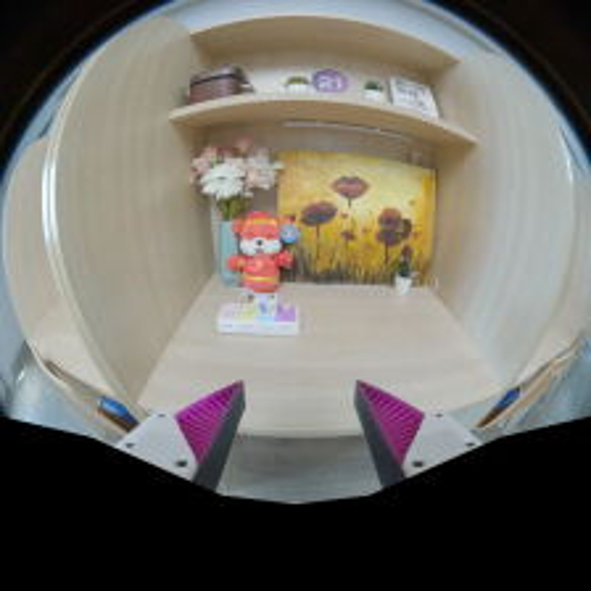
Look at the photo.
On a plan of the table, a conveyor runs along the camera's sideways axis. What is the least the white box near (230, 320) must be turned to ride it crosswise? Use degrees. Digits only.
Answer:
89
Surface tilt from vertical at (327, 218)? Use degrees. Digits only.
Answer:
12
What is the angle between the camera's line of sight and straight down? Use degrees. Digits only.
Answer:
59
